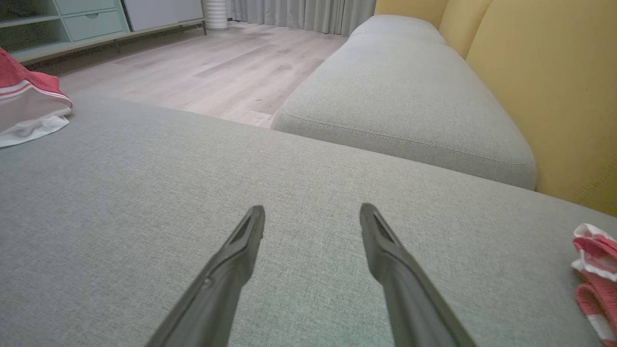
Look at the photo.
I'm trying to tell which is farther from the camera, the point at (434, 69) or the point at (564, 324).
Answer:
The point at (434, 69).
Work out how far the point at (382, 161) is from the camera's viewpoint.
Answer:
32.8 cm.
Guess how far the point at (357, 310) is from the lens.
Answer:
16.1 cm.
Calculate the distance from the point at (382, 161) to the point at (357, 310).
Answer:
21.9 cm.
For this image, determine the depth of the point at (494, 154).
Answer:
43.2 cm.
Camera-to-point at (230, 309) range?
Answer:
7.1 cm.
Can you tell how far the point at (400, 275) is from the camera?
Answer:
7.3 cm.
